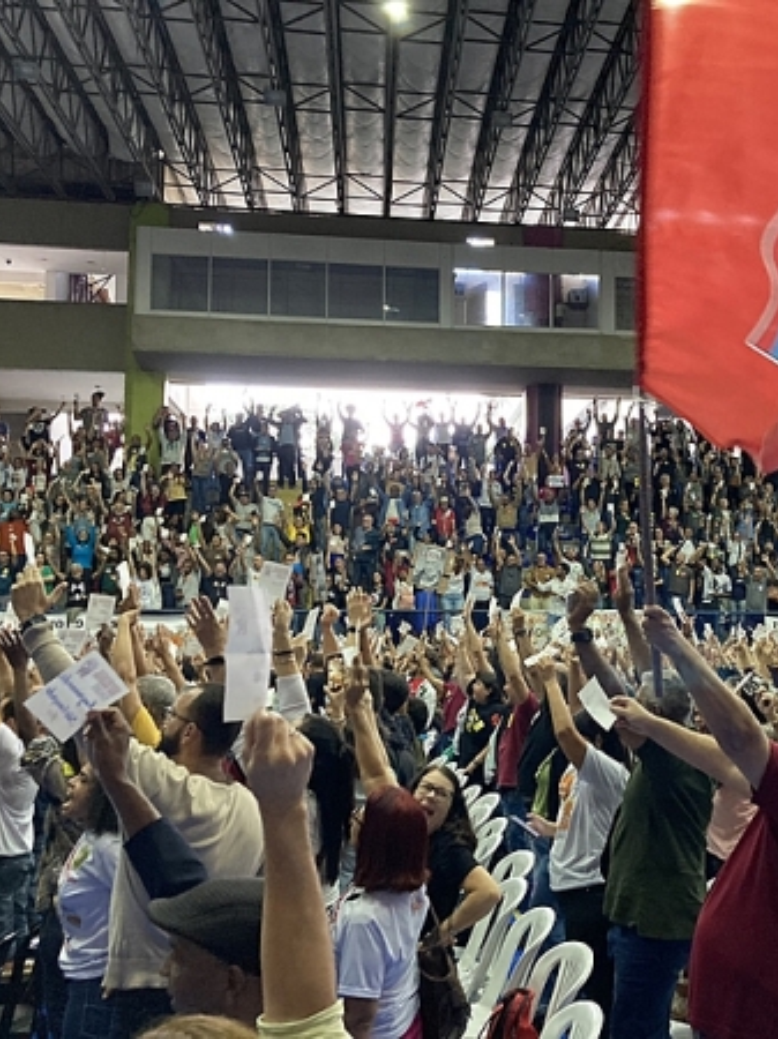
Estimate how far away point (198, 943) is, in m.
2.06
